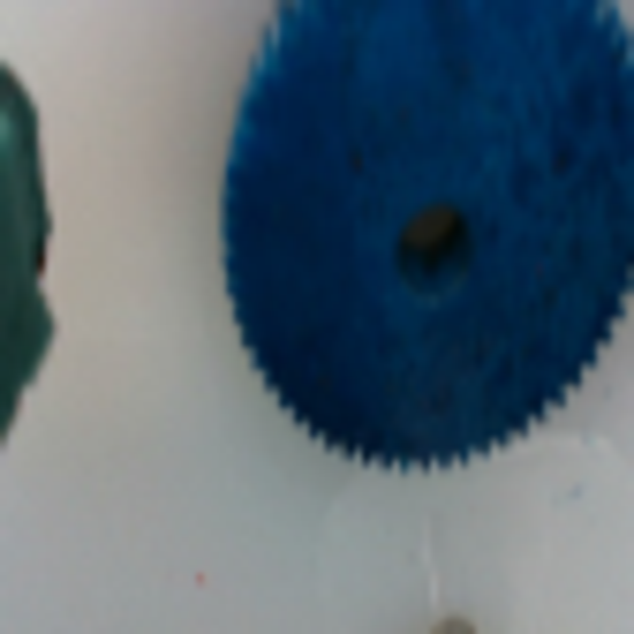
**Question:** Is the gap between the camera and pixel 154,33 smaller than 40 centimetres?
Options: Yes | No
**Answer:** Yes

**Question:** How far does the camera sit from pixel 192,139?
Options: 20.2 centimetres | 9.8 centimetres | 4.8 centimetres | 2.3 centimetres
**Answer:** 20.2 centimetres

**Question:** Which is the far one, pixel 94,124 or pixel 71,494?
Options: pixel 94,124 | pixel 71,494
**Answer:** pixel 71,494

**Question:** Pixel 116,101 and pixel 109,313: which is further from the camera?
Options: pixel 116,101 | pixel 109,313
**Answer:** pixel 109,313

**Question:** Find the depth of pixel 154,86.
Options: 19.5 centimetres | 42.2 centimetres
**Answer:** 19.5 centimetres

